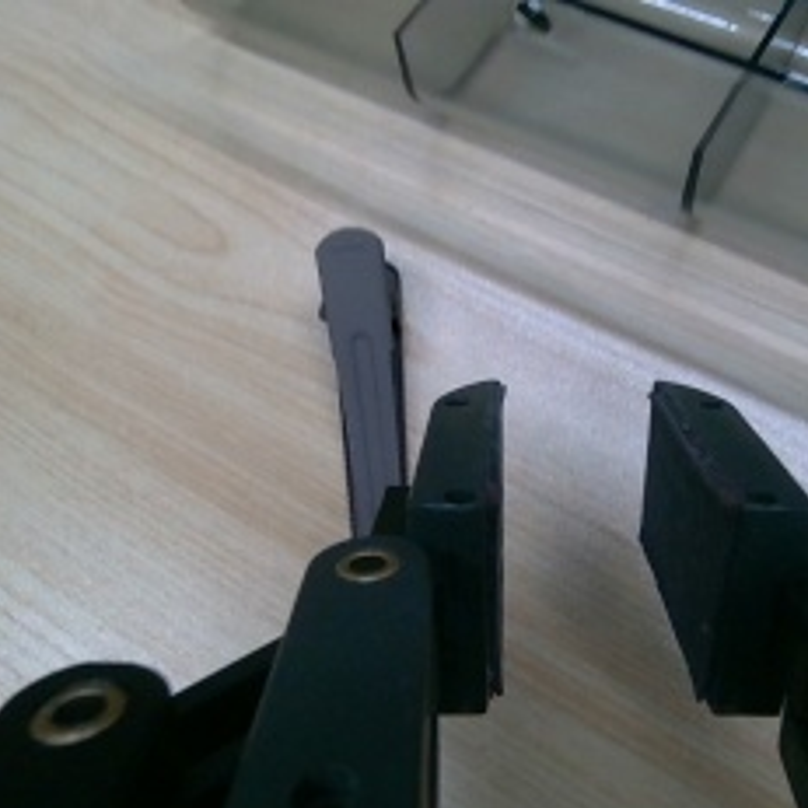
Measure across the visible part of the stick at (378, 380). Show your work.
True size ≈ 1.1 cm
Endpoints: (338, 383), (401, 379)
Size in the image = √((401 - 338)² + (383 - 379)²) = 63 px
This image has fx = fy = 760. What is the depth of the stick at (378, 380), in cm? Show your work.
Distance = focal length · true size / size in the image = 760 · 1.1 / 63 = 13.3 cm
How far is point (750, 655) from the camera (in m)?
0.08
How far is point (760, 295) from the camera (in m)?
0.14
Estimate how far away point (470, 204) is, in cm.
15.2
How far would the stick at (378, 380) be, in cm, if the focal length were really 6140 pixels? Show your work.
Distance = focal length · true size / size in the image = 6140 · 1.1 / 63 = 107.2 cm
